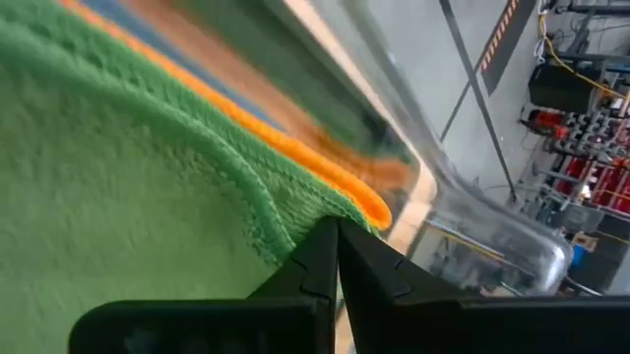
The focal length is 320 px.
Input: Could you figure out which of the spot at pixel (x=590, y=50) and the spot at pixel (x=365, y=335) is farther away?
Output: The spot at pixel (x=590, y=50) lies farther out.
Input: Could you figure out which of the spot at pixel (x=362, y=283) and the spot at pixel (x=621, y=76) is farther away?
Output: The spot at pixel (x=621, y=76) lies farther out.
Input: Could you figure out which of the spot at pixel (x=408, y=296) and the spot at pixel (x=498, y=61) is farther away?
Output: The spot at pixel (x=498, y=61) lies farther out.
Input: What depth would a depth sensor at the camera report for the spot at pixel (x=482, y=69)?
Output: The depth is 229 centimeters.
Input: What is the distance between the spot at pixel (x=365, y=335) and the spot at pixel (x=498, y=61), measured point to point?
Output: It comes to 292 centimeters.
